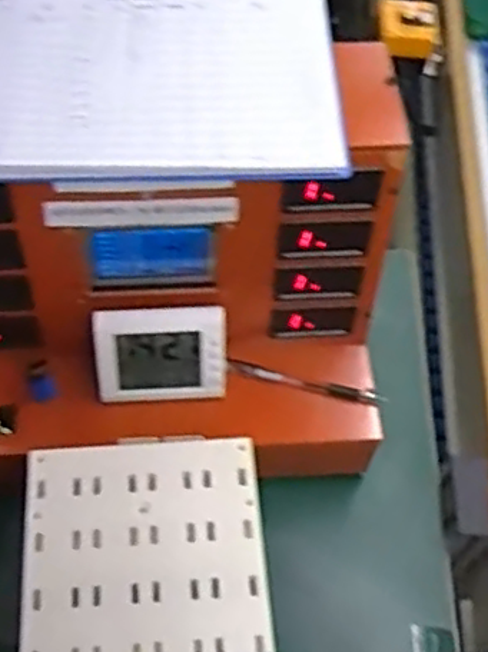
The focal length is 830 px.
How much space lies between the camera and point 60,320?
723 millimetres

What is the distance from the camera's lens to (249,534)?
2.012ft

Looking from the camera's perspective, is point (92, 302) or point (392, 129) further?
point (92, 302)

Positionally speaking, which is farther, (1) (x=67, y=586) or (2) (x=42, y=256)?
(2) (x=42, y=256)

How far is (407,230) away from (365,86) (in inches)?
31.30

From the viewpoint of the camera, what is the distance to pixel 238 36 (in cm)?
68.0

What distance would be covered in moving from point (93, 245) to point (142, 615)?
0.300 metres

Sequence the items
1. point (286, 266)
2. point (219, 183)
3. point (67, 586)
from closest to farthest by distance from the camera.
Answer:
1. point (67, 586)
2. point (219, 183)
3. point (286, 266)

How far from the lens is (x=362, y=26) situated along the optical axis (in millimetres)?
1505

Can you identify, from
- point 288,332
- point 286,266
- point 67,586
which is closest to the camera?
point 67,586

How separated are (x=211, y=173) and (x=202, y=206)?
1.70 inches

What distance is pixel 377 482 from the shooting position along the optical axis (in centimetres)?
89.5

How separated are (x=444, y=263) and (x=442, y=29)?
1.301 feet

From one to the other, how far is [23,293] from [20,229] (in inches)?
2.74

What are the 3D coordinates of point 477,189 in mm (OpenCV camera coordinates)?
(275, -161, 1002)

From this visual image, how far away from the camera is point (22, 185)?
2.062 feet

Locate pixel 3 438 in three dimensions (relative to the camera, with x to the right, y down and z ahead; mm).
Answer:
(-221, 103, 747)

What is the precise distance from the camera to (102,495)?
2.043 feet

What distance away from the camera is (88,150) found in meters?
0.614

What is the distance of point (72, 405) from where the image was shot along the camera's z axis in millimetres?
750

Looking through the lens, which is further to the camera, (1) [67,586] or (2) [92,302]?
(2) [92,302]

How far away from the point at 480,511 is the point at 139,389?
0.335 metres

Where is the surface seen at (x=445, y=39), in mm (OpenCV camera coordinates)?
(275, -392, 1163)
